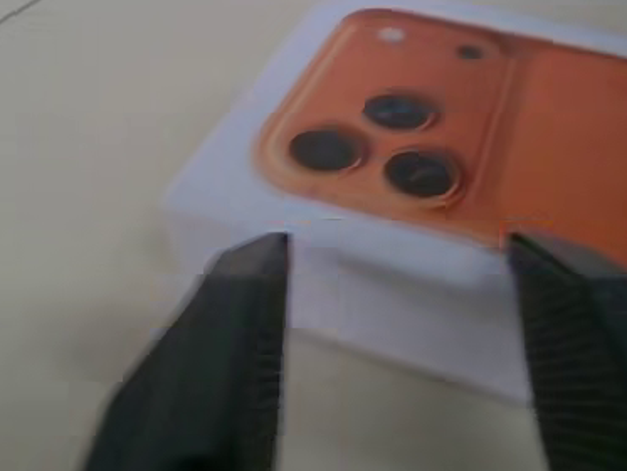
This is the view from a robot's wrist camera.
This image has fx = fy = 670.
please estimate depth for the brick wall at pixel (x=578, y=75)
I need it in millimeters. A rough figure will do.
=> I don't see a brick wall.
How far from the camera would you say the point at (x=495, y=101) is? I need it in millimeters. A rough figure will do.
=> 147 millimeters
Looking at this photo, would you say the box wall at pixel (x=372, y=303) is nearer to the camera than the point at (x=579, y=84)? True or false?
=> true
